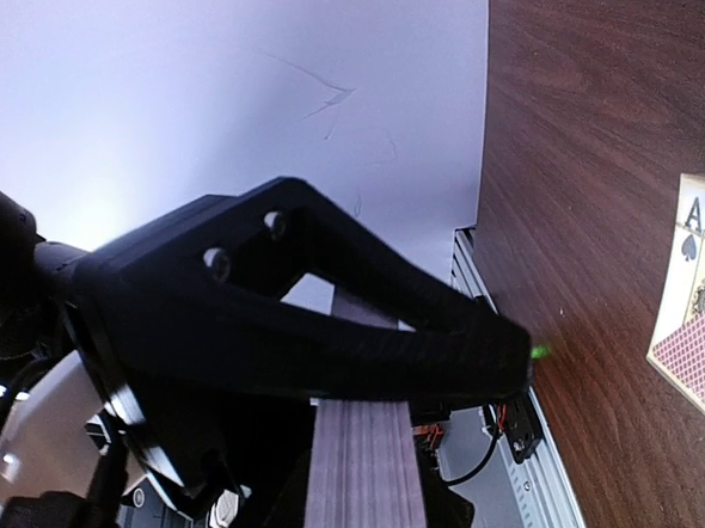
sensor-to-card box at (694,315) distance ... 0.126 m
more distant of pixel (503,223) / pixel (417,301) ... pixel (503,223)
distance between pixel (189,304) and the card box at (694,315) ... 0.182 m
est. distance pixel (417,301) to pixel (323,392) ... 0.031 m
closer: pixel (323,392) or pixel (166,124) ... pixel (323,392)
